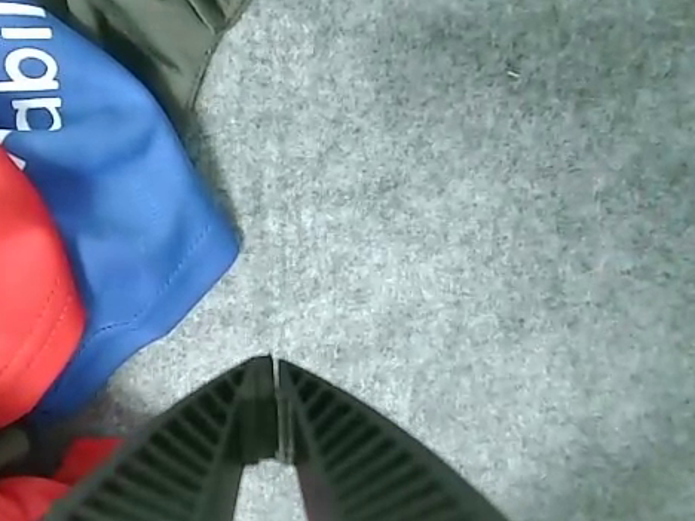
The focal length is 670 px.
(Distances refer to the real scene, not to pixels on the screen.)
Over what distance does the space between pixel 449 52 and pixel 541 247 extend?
71 millimetres

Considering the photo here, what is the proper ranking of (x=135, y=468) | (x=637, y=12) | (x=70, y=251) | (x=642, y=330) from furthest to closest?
1. (x=642, y=330)
2. (x=637, y=12)
3. (x=70, y=251)
4. (x=135, y=468)

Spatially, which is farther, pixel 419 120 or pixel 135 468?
pixel 419 120

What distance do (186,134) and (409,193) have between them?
0.076 m

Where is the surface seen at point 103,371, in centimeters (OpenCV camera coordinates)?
(-8.6, 3.9, 23.1)

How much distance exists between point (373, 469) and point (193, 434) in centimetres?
2.8

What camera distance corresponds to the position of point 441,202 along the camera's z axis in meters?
0.224

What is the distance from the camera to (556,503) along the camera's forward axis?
0.251m

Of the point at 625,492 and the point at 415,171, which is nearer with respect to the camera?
the point at 415,171

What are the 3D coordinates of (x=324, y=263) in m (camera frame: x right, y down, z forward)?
(-0.008, 0.001, 0.229)

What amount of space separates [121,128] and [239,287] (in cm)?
6.7

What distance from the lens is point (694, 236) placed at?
0.743 feet

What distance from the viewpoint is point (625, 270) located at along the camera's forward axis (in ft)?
0.753

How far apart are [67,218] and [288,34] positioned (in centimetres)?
8.8

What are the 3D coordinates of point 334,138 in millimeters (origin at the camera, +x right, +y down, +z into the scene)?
(-4, -40, 219)

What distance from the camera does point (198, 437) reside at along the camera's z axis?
101 mm

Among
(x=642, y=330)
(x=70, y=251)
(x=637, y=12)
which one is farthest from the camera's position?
(x=642, y=330)

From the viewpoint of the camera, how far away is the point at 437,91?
0.215m

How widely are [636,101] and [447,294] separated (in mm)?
85

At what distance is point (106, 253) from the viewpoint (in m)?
0.195

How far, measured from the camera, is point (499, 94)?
215 mm

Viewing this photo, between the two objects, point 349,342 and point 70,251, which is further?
point 349,342

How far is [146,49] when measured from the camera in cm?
19.8
